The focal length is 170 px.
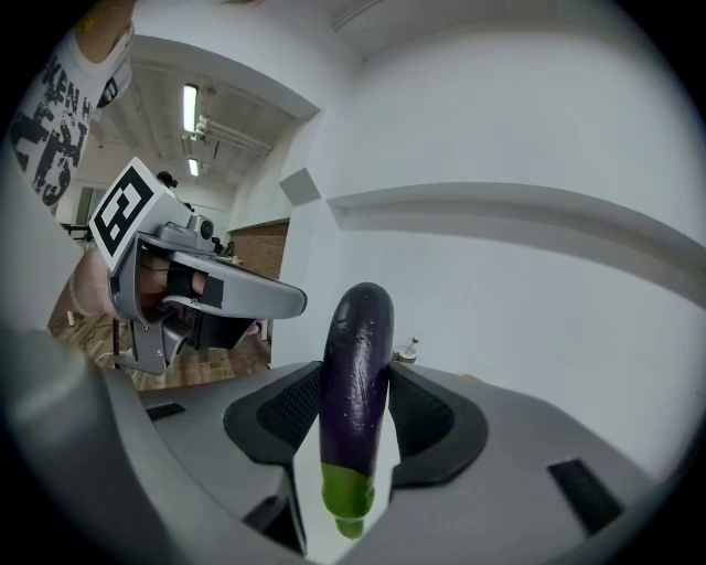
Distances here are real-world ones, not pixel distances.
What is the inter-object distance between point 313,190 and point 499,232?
1046 mm

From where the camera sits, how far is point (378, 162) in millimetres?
747

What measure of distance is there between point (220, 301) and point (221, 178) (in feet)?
22.25

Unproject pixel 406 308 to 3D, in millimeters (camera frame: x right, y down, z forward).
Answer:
(247, 133, 782)

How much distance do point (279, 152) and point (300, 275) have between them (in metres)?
2.32

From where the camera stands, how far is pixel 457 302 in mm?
629

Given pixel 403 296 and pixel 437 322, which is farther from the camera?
pixel 403 296

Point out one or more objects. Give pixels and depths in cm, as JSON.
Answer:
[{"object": "eggplant", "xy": [355, 376], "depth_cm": 9.3}]

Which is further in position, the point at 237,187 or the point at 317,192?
the point at 237,187

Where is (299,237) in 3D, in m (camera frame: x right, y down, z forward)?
(-0.408, -0.314, 1.154)

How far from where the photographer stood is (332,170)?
0.99 metres

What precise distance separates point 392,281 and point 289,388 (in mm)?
808

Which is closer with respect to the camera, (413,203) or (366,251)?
(413,203)

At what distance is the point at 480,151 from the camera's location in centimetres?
43.8

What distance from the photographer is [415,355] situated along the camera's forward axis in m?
0.63

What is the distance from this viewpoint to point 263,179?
2414 mm

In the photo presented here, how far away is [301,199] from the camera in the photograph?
3.761 ft

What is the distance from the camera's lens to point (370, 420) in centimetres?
8.4
